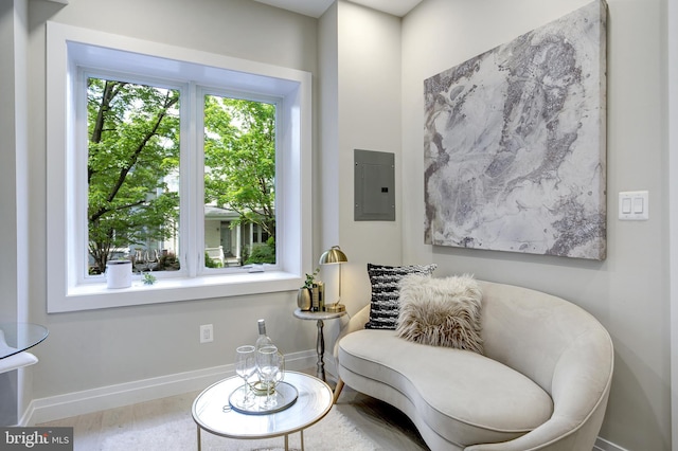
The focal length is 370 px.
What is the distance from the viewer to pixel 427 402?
1554mm

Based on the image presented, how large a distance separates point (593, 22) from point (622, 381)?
1.69 meters

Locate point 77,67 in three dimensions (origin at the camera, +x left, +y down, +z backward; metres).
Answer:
(1.80, -1.09, -2.57)

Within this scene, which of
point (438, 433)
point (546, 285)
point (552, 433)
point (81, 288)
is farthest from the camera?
point (81, 288)

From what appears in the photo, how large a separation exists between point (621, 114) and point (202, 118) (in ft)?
8.90

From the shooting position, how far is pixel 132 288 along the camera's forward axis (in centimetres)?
250

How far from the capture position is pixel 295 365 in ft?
9.75

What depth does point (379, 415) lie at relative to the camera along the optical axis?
224cm

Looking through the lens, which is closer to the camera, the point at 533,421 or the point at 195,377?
the point at 533,421

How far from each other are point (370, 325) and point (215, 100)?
2169 mm

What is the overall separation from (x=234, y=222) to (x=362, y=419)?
181 cm

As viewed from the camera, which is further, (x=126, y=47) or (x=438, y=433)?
(x=126, y=47)

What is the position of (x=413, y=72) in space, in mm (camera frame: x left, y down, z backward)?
(-597, -1223, -2973)

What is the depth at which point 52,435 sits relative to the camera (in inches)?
74.8

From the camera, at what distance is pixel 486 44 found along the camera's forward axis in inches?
93.2

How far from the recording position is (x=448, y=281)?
2.20m

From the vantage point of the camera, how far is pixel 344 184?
2842 mm

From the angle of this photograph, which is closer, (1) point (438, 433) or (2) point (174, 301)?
(1) point (438, 433)

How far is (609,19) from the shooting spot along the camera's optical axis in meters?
1.75

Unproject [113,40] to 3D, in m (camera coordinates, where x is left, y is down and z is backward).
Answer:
(1.43, -1.18, -2.37)

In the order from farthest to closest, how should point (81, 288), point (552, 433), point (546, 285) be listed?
point (81, 288), point (546, 285), point (552, 433)

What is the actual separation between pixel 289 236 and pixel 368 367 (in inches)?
57.6

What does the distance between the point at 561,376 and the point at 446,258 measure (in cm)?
126
